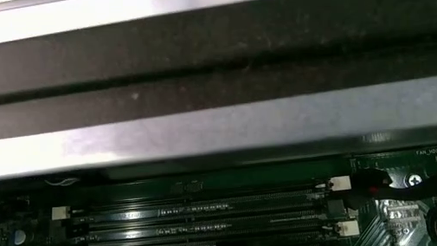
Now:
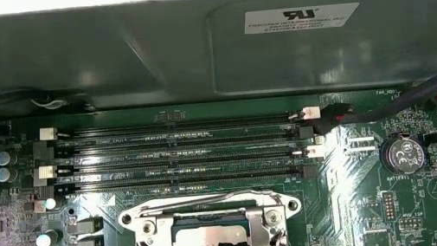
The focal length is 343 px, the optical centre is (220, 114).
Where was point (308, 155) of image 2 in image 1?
[340, 232]
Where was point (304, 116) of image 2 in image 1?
[332, 187]
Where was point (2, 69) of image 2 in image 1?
hidden
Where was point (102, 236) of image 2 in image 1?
out of view
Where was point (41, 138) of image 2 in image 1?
[54, 217]
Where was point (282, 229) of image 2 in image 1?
out of view
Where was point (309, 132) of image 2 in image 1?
[339, 207]
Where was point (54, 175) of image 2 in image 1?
out of view
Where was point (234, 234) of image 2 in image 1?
out of view
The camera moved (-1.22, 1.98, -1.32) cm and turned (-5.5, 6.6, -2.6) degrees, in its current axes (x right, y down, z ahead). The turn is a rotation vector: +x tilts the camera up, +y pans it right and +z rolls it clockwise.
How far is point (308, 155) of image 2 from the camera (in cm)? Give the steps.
Match in image 1: (340, 232)
Lens distortion: small
Corrected for the turn = (340, 232) rotated by (5.5, -6.6, 2.6) degrees = (290, 197)
Parallax in y = 197 - 155 = 42 px
Pixels from centre = 197 - 114 = 83 px
Depth = (focal length * move down - pixels from centre * move ahead) / parallax = (343 * 1.98 - 83 * (-1.32)) / 42 = (679.14 - (-109.56)) / 42 = 788.7 / 42 = 18.8 cm
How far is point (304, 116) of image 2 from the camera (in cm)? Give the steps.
Match in image 1: (332, 187)
Lens distortion: small
Corrected for the turn = (332, 187) rotated by (5.5, -6.6, 2.6) degrees = (286, 155)
Parallax in y = 155 - 116 = 39 px
Pixels from centre = 155 - 114 = 41 px
Depth = (focal length * move down - pixels from centre * move ahead) / parallax = (343 * 1.98 - 41 * (-1.32)) / 39 = (679.14 - (-54.12)) / 39 = 733.26 / 39 = 18.8 cm
